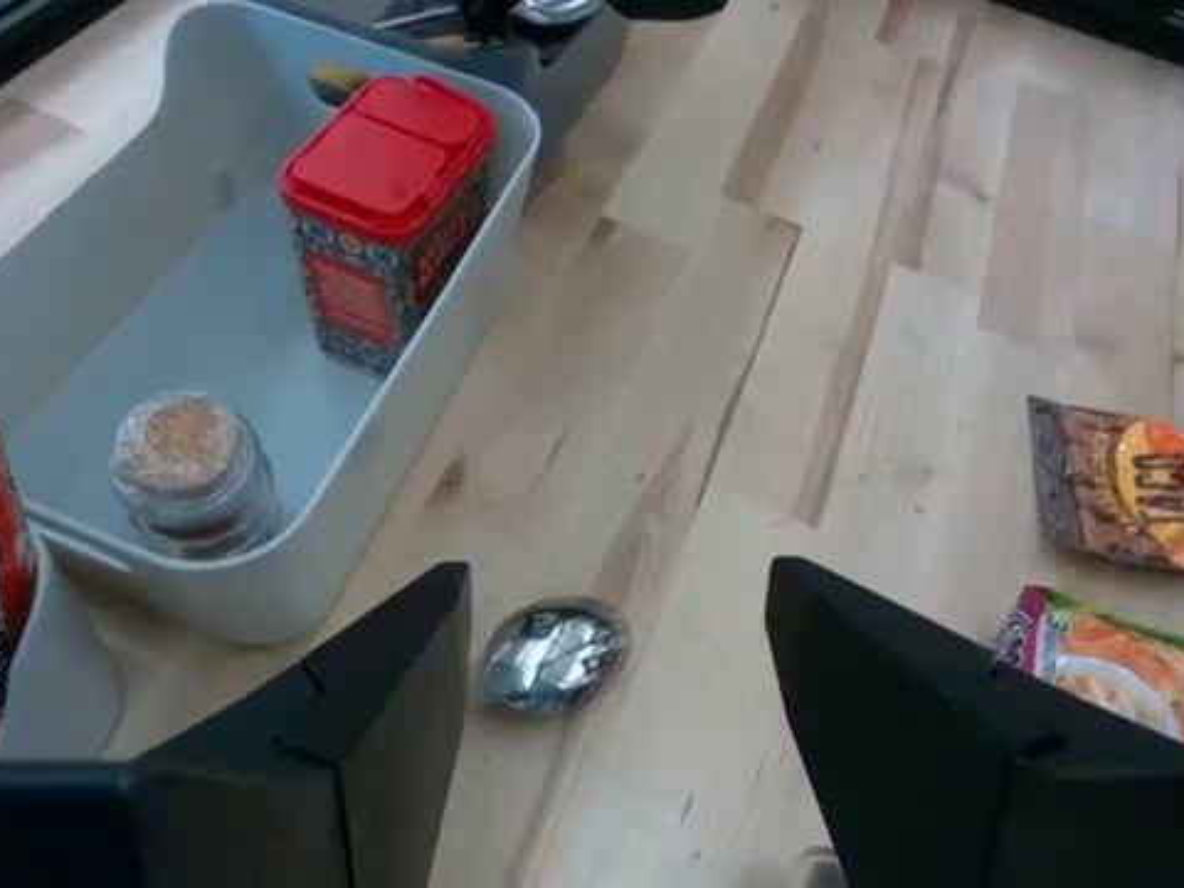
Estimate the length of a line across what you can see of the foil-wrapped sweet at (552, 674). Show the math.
True size ~ 3.7 cm
Opposite edges: (552, 598), (552, 716)
Size in pixels = 716 - 598 = 118 px
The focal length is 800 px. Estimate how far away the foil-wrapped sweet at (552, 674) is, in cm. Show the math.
Depth = focal length * true size / size in pixels = 800 * 3.7 / 118 = 25.1 cm
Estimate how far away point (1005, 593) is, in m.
0.288
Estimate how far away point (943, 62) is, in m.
0.470
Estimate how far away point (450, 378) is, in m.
0.284
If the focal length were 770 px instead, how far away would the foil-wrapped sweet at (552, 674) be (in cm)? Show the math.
Depth = focal length * true size / size in pixels = 770 * 3.7 / 118 = 24.1 cm
